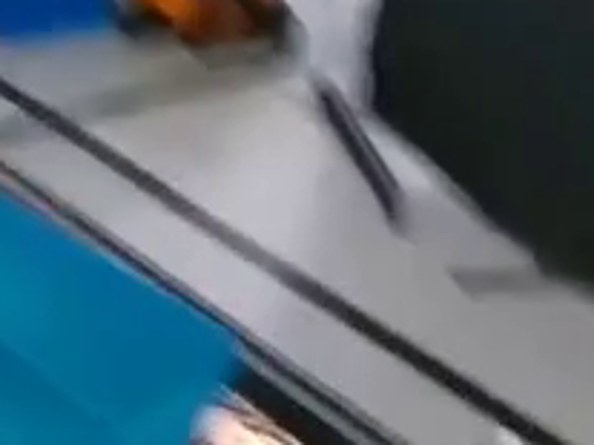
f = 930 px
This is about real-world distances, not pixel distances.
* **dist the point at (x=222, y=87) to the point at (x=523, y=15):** 0.85 m.
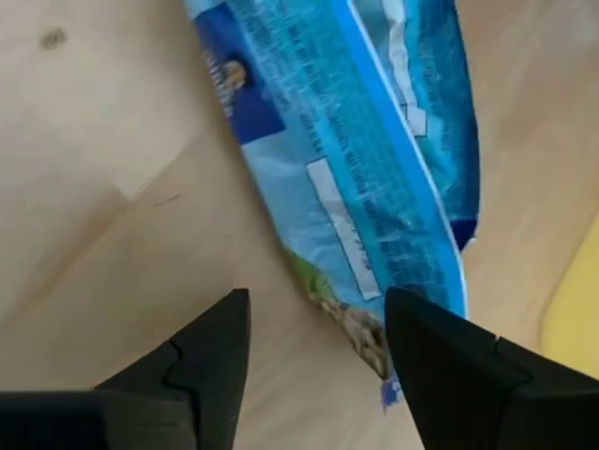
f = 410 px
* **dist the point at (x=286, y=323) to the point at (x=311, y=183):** 0.04 m.
